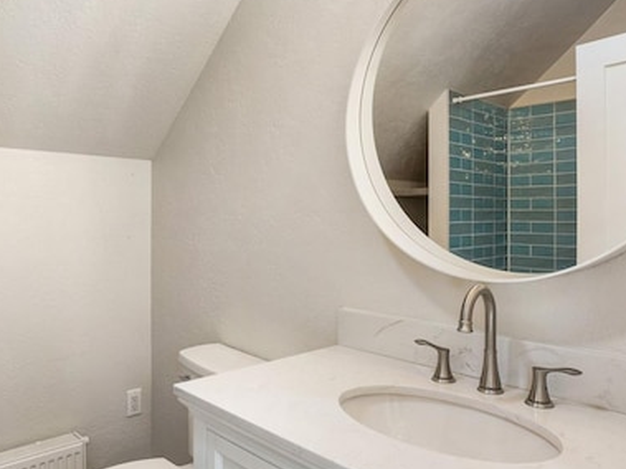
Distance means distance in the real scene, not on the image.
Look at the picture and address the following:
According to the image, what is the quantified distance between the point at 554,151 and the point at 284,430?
0.76m

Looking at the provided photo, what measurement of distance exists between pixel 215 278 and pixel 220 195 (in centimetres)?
30

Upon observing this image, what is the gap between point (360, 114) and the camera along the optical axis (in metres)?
1.38

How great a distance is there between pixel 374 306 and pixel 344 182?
35 centimetres

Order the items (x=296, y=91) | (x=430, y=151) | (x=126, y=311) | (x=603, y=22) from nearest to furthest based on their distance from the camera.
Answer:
1. (x=603, y=22)
2. (x=430, y=151)
3. (x=296, y=91)
4. (x=126, y=311)

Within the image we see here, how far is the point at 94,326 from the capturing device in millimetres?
1943

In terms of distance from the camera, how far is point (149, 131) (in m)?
1.98

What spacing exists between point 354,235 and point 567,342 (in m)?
0.55

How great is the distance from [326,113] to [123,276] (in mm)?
1149

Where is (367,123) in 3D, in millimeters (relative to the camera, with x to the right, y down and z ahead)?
(136, -295, 1377)

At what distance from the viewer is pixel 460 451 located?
1.06 meters

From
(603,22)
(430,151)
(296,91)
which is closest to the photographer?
(603,22)

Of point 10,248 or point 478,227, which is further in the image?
point 10,248

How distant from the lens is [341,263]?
4.67ft

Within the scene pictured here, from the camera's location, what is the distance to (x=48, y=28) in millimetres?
1447

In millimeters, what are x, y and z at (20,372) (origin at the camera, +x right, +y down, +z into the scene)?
(-1097, 518, 1726)

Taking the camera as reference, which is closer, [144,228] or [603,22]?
[603,22]

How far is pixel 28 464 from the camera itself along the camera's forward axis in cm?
162

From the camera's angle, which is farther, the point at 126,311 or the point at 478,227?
the point at 126,311

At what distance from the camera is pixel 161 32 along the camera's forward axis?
1.65 meters

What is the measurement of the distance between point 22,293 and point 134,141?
0.74m

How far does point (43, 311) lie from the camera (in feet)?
5.87

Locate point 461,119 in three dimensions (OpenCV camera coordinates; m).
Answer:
(0.34, -0.27, 1.25)
